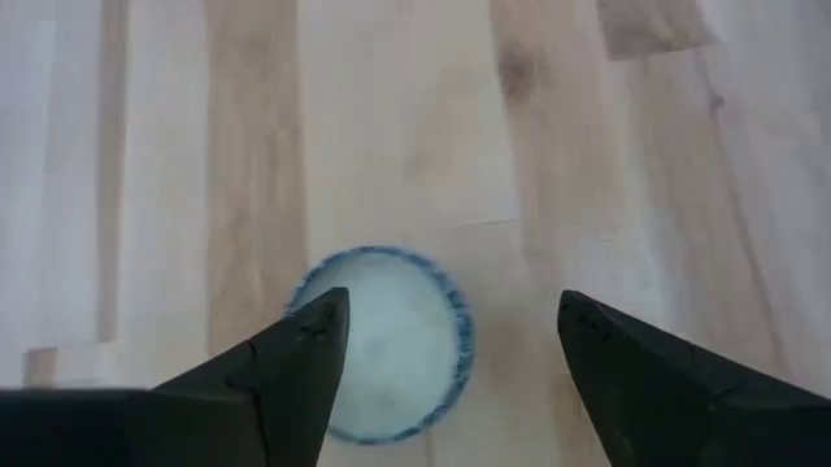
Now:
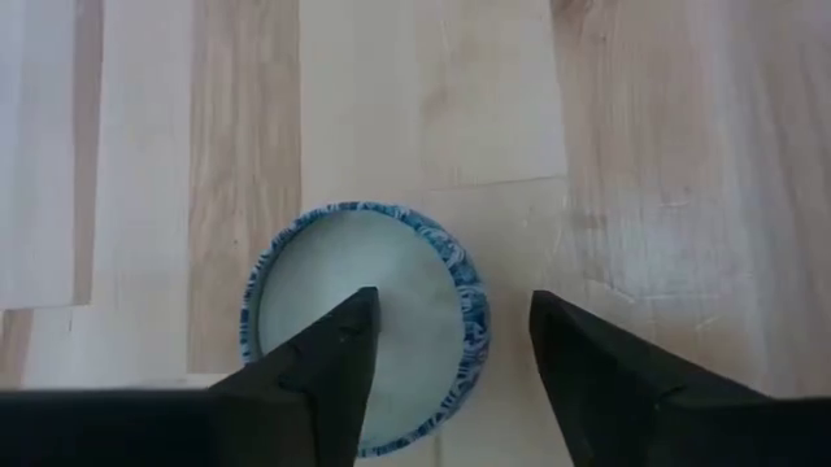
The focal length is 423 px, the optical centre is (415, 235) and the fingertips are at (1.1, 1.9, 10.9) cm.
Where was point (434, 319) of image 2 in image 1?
[431, 336]
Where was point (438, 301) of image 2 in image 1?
[434, 322]
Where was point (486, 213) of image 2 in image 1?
[462, 250]
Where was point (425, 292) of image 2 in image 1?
[425, 315]
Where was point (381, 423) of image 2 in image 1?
[388, 415]
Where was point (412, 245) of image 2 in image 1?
[416, 279]
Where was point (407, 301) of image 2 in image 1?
[411, 323]
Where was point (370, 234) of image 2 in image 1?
[384, 271]
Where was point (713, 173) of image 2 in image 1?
[626, 216]
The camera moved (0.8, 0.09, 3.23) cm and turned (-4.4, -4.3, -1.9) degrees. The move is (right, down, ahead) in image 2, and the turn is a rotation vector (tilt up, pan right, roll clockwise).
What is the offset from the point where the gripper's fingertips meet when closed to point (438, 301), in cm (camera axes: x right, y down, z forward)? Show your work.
Same point in image 1: (434, 322)
Lens distortion: small, but the parallax is too slight for a reliable depth
Depth ≈ 10.4 cm
Right of the camera = (x - centre x) · depth / focal length = (438 - 415) · 10.4 / 423 = 0.6 cm
Down from the camera = (y - centre y) · depth / focal length = (301 - 235) · 10.4 / 423 = 1.6 cm
Offset = (right, down, depth) - fingertips = (0.6, 1.6, 10.4) - (1.1, 1.9, 10.9) = (-0.5, -0.3, -0.5) cm
Would the fingertips close on that exact spot? yes
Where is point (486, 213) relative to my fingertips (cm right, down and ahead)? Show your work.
Same point in image 1: (462, 250)
Lens distortion: small
With the camera's turn undone = (462, 250) rotated by (4.4, 4.3, 1.9) degrees = (494, 220)
Disparity in x = 494 - 486 = 8 px, too small to triangulate
Depth ≈ 12.9 cm
Right of the camera = (x - centre x) · depth / focal length = (486 - 415) · 12.9 / 423 = 2.2 cm
Down from the camera = (y - centre y) · depth / focal length = (213 - 235) · 12.9 / 423 = -0.7 cm
Offset = (right, down, depth) - fingertips = (2.2, -0.7, 12.9) - (1.1, 1.9, 10.9) = (1.1, -2.6, 2.0) cm
Would the fingertips close on that exact spot? no
